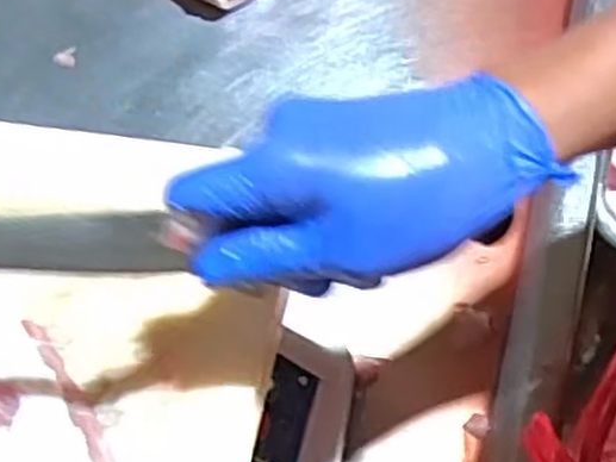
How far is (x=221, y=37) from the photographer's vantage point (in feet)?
2.524

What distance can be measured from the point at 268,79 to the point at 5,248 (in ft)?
1.521

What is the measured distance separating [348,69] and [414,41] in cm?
6.0

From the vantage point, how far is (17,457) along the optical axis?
14.75 inches

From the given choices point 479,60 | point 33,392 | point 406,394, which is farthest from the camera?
point 479,60

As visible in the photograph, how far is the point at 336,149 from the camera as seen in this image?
0.325 metres

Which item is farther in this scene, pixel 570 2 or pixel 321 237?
pixel 570 2

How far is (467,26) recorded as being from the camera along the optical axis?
73.7 cm

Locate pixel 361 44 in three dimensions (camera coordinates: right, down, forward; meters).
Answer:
(0.046, -0.157, 0.752)

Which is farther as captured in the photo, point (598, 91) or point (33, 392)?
point (33, 392)

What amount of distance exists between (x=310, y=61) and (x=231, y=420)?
403 millimetres

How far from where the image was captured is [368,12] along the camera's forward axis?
0.762 meters

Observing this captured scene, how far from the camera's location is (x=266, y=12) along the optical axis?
0.773 m

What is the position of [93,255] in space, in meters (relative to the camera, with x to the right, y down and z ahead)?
(-0.074, 0.008, 0.319)

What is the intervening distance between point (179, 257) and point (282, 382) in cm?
20.6

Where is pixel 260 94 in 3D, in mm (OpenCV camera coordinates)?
(-37, -111, 734)

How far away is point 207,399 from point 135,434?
0.117ft

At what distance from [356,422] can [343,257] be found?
0.291m

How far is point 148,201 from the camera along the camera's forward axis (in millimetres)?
487

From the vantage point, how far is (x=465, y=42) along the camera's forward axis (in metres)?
0.728

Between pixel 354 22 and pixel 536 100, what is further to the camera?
pixel 354 22

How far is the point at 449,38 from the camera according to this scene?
0.733m

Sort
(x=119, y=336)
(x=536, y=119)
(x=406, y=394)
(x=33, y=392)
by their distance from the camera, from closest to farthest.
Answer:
(x=536, y=119)
(x=33, y=392)
(x=119, y=336)
(x=406, y=394)
